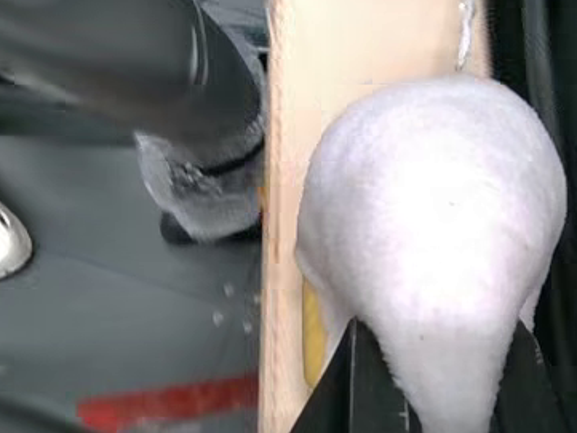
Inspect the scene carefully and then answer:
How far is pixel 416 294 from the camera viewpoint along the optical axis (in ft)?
0.23

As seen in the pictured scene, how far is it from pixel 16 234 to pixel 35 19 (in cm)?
56.3

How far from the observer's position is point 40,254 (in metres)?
0.83

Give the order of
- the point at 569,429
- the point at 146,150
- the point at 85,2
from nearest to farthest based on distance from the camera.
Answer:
the point at 569,429
the point at 85,2
the point at 146,150

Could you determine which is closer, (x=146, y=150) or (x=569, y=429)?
(x=569, y=429)

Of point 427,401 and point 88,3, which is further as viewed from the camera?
point 88,3

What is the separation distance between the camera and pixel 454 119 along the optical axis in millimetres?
82

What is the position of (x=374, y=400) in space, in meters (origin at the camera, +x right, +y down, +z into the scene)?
(0.009, 0.020, 0.066)

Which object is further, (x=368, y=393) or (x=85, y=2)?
(x=85, y=2)

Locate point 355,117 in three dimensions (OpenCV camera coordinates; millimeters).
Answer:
(10, -14, 91)

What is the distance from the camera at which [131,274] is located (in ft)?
2.70

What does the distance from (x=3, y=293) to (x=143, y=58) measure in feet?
1.83

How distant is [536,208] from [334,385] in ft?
0.11

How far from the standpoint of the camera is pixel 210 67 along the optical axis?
0.41 metres

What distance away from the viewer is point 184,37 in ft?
1.25

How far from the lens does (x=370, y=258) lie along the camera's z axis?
2.94 inches

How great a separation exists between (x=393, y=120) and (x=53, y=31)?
0.27 metres

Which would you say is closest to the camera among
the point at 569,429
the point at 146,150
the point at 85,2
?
the point at 569,429

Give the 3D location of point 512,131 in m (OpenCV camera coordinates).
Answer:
(0.031, -0.012, 0.083)

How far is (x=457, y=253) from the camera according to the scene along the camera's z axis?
7.0 cm

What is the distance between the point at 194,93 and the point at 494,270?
350 mm

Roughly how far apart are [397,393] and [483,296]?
0.58 inches

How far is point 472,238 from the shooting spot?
7.1cm
